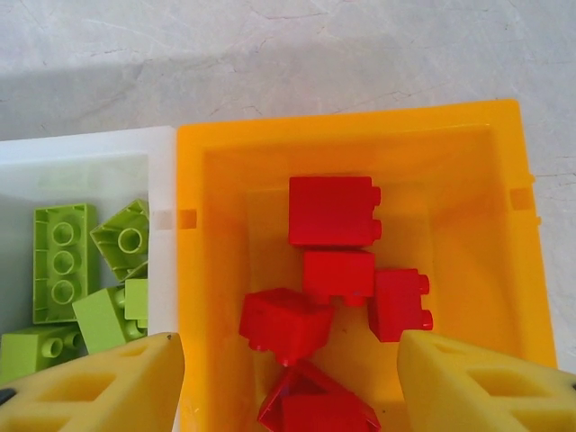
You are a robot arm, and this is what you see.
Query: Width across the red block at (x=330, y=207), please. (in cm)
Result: Approximately 3.8 cm
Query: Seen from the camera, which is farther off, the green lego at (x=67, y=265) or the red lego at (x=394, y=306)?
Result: The green lego
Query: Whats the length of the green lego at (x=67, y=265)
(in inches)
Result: Approximately 2.5 in
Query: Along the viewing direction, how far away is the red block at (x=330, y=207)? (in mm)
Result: Approximately 163 mm
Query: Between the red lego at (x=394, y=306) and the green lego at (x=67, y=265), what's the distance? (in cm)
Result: Approximately 17.5 cm
